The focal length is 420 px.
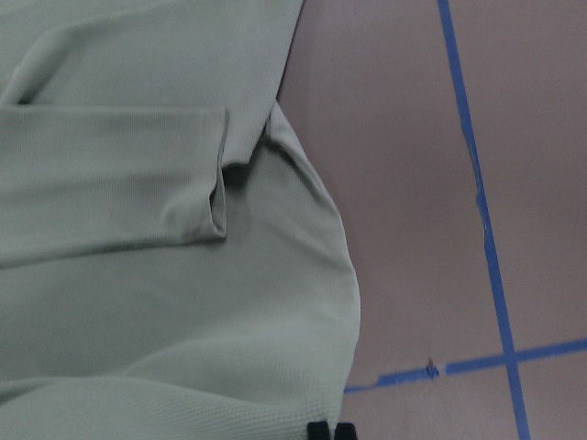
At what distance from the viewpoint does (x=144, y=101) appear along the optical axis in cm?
39.1

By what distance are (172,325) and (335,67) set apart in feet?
0.913

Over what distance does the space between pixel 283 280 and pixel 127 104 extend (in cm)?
21.7

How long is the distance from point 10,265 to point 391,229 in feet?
1.134

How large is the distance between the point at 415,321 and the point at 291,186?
16.5 centimetres

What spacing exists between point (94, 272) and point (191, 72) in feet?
0.667

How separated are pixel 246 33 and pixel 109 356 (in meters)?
0.319

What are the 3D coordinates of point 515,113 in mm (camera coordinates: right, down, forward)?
(203, -97, 389)

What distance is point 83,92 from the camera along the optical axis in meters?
0.390

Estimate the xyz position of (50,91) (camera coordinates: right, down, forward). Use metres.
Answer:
(-0.224, -0.117, 0.389)

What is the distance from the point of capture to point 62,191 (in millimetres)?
384

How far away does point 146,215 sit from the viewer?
384 millimetres

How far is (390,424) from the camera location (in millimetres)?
374

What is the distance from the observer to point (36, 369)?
37.9 centimetres

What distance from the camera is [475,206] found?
384 millimetres

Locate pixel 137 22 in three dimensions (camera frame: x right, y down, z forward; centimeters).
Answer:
(-14.7, -18.3, 39.5)

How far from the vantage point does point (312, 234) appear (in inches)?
15.08

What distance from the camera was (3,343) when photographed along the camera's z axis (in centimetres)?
38.0
